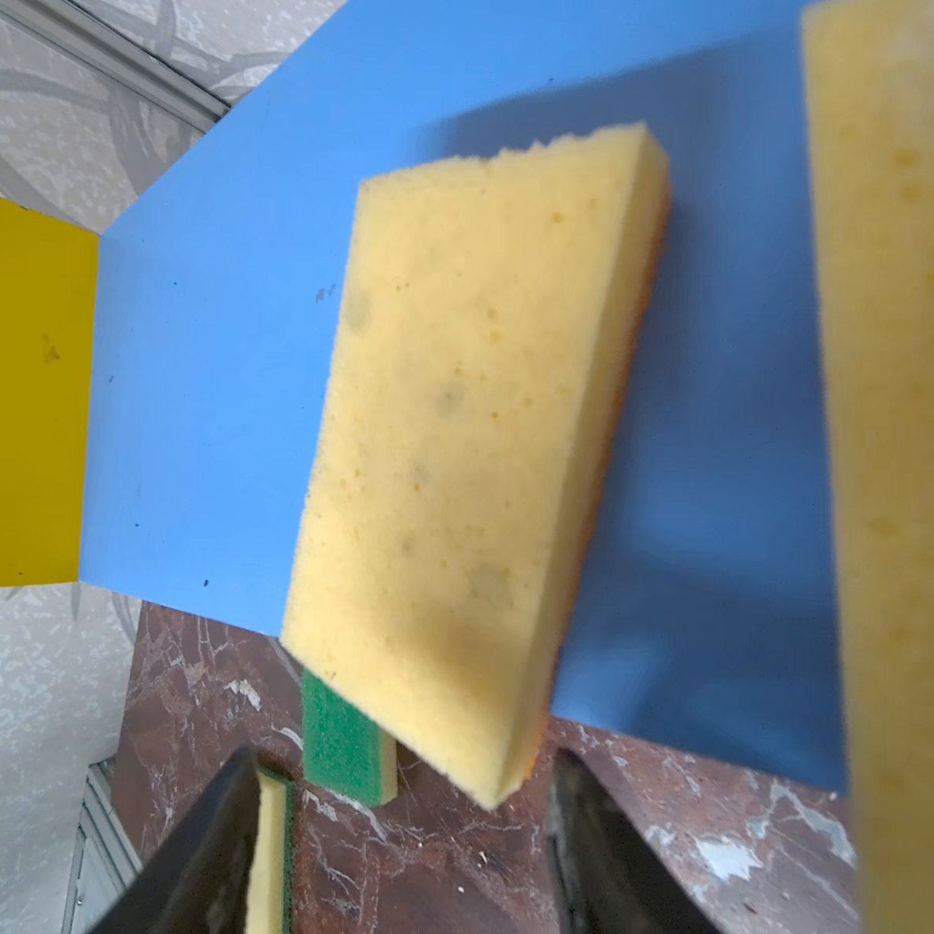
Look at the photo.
Prompt: To make the green sponge at (349, 750) bump the pale sponge at (505, 254) by a sideways shove, should the shove go rightward or leftward, as the camera sees it?
Response: rightward

Prompt: To narrow the gap between the pale sponge at (505, 254) and the green sponge at (349, 750) by nudging only the green sponge at (349, 750), which side of the green sponge at (349, 750) do you touch, left or right, in the camera's view?
Response: left

Prompt: If a depth cutoff kept only the closer of the green sponge at (349, 750) and the pale sponge at (505, 254), would the green sponge at (349, 750) be kept?
Response: no

Prompt: If this image were a map with north pointing down, which of the pale sponge at (505, 254) or the green sponge at (349, 750) would lie further north?
Response: the green sponge

Prompt: Compared with the green sponge at (349, 750), does the pale sponge at (505, 254) need the focus ring turned more toward infinity?
Response: no

